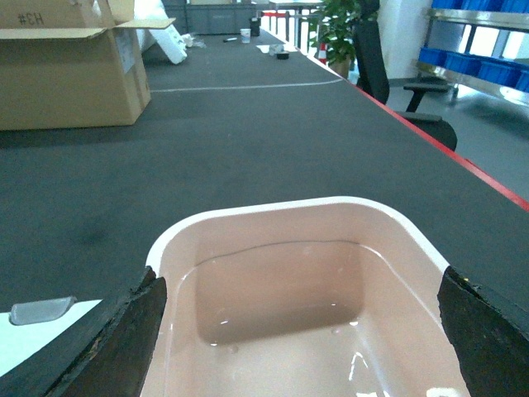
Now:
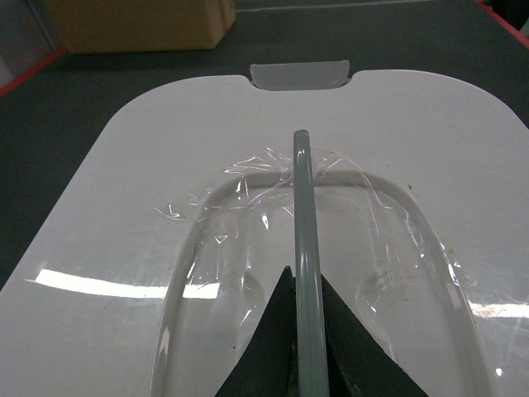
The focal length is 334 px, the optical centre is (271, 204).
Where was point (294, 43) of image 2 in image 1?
[212, 118]
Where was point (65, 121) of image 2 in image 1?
out of view
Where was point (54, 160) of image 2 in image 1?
out of view
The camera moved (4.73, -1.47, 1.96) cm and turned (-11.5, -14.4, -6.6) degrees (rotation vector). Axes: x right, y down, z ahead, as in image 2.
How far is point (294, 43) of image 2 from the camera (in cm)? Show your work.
Match in image 1: (212, 118)
Lens distortion: small
Corrected for the turn = (212, 118) rotated by (11.5, 14.4, 6.6) degrees = (310, 41)
Shift in x = 310 − 294 = 16 px
Pixels from centre = 310 − 271 = 39 px
Depth = (focal length × move right − pixels from centre × move ahead) ÷ shift = (334 × 4.73 − 39 × 1.96) ÷ 16 = (1579.82 − 76.44) ÷ 16 = 1503.38 ÷ 16 = 94.0 cm
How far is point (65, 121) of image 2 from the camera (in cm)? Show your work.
Match in image 1: out of view, so can't triangulate
Depth ≈ 70.2 cm
